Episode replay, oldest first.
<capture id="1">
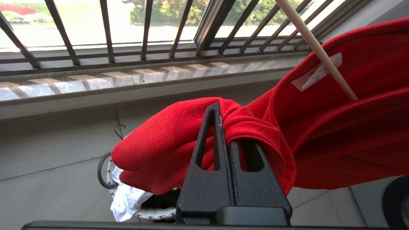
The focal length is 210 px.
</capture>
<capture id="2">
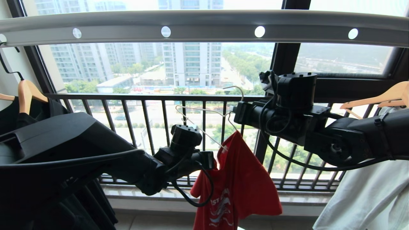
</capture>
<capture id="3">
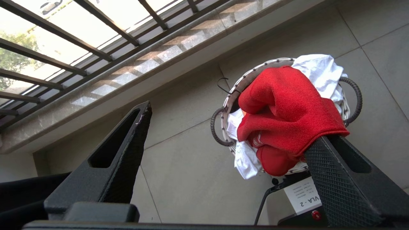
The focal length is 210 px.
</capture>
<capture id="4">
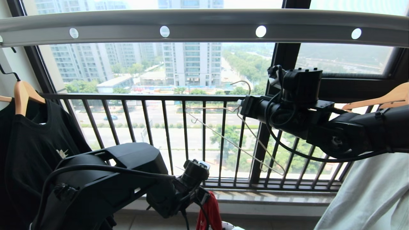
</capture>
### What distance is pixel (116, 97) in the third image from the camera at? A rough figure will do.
about 0.97m

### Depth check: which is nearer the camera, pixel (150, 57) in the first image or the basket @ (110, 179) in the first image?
the basket @ (110, 179) in the first image

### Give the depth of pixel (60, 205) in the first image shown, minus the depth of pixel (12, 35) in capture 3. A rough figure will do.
0.33m

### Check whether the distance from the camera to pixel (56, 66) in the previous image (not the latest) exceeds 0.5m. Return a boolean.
true

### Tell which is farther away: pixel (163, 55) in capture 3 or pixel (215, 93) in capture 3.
pixel (215, 93) in capture 3

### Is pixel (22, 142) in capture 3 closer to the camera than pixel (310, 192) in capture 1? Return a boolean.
true

